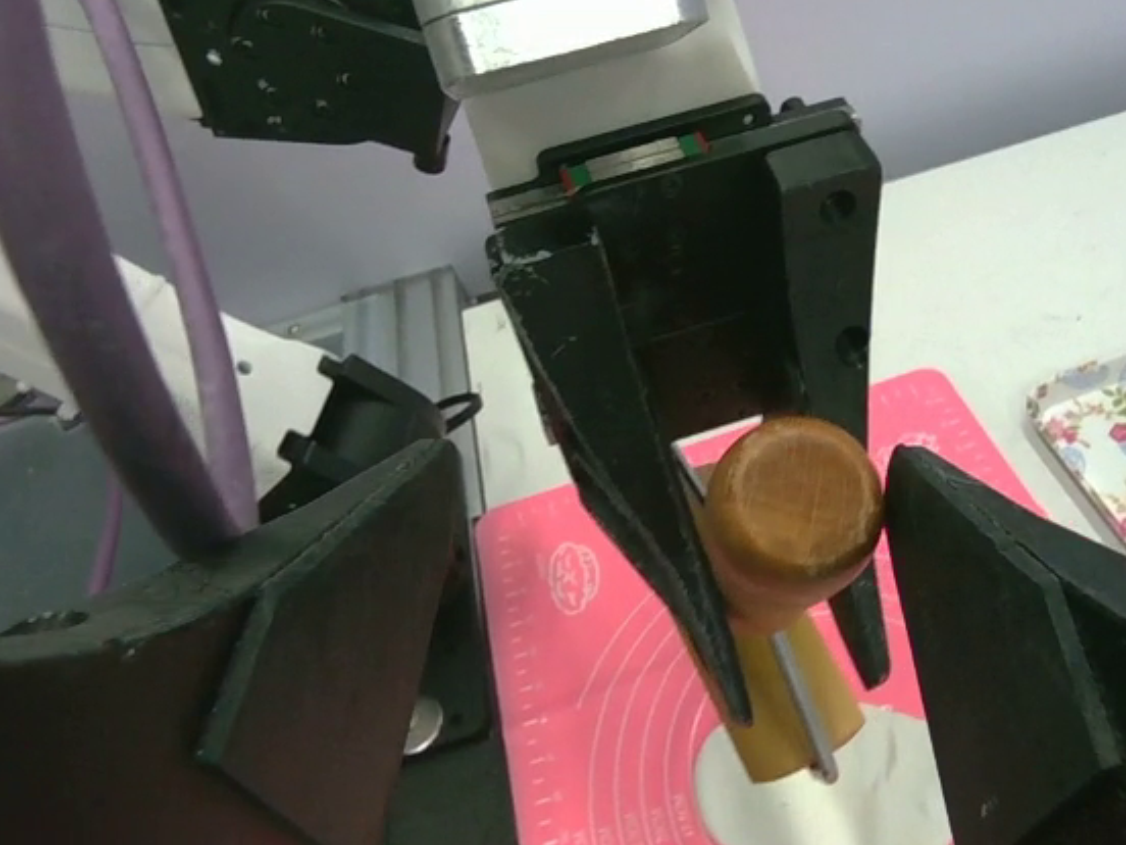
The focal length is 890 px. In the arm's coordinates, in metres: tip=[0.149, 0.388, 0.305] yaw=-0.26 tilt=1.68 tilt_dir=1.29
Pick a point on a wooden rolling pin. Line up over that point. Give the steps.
Wooden rolling pin: at (786, 519)
Spot straight below the gripper: (721, 650)
Gap right in the image ≈ 0.019 m
Gap up in the image ≈ -0.017 m (measured parallel to the ground, though from here the point appears above the landing spot)
Image right, in the arm's axes = (cos(yaw), sin(yaw)) = (cos(-0.26), sin(-0.26)) = (0.966, -0.257)
Image up, in the arm's axes = (-sin(yaw), cos(yaw)) = (0.257, 0.966)
Move = gap right · image right + gap up · image up = 0.019 · (0.966, -0.257) + (-0.017) · (0.257, 0.966) = (0.014, -0.021) m
New position = tip + move = (0.149, 0.388) + (0.014, -0.021) = (0.163, 0.367) m
Distance to move = √(0.014² + (-0.021)²) = 0.025 m
Lined up before the move (within 0.02 m)? 0.025 ≥ 0.02, so no
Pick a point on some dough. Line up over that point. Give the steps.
Dough: at (876, 807)
Spot straight below the gripper: (721, 650)
Gap right in the image ≈ 0.036 m
Gap up in the image ≈ 0.046 m (measured parallel to the ground, though from here the point appears below the landing spot)
Image right, in the arm's axes = (cos(yaw), sin(yaw)) = (cos(-0.26), sin(-0.26)) = (0.966, -0.257)
Image up, in the arm's axes = (-sin(yaw), cos(yaw)) = (0.257, 0.966)
Move = gap right · image right + gap up · image up = 0.036 · (0.966, -0.257) + 0.046 · (0.257, 0.966) = (0.047, 0.035) m
New position = tip + move = (0.149, 0.388) + (0.047, 0.035) = (0.196, 0.423) m
Distance to move = √(0.047² + 0.035²) = 0.059 m
Lined up before the move (within 0.02 m)? 0.059 ≥ 0.02, so no
